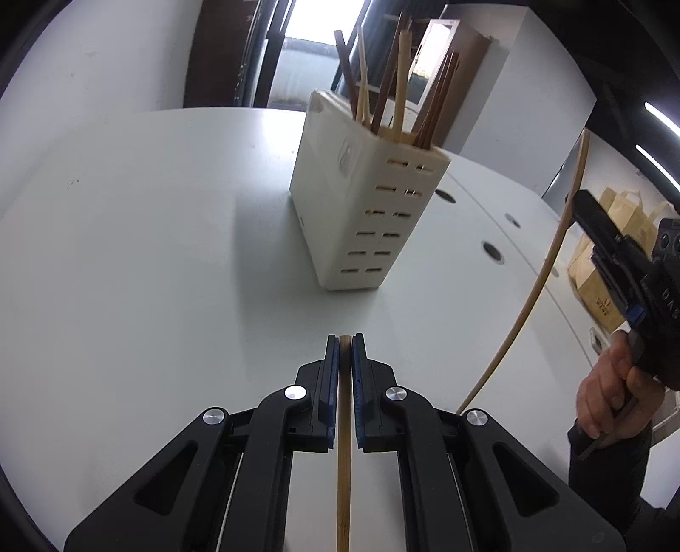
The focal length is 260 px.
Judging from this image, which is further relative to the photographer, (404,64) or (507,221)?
(507,221)

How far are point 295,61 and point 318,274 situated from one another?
124.28 inches

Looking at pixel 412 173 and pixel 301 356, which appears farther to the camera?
pixel 301 356

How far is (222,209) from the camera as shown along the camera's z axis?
311mm

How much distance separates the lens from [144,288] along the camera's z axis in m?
0.20

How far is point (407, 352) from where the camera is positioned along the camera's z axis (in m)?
0.25

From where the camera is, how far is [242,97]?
2111 millimetres

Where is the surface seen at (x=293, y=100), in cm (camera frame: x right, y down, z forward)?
(-60.5, -215.1, 255.6)

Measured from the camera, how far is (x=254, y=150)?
45.3 centimetres

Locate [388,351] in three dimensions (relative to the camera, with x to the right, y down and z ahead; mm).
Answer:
(43, 71, 246)

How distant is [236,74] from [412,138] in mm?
2071

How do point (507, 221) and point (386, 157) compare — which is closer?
point (386, 157)

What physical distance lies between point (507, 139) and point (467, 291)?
2.47 m

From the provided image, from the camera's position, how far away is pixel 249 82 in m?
2.08

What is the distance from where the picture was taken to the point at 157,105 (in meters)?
0.97

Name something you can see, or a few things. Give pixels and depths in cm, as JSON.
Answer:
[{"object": "light bamboo chopstick", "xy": [344, 445], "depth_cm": 10.6}, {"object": "cream slotted utensil holder", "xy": [361, 212], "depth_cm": 20.4}, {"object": "white table", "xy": [148, 254], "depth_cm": 23.0}]

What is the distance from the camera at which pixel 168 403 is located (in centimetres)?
15.1

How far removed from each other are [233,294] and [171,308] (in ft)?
0.21
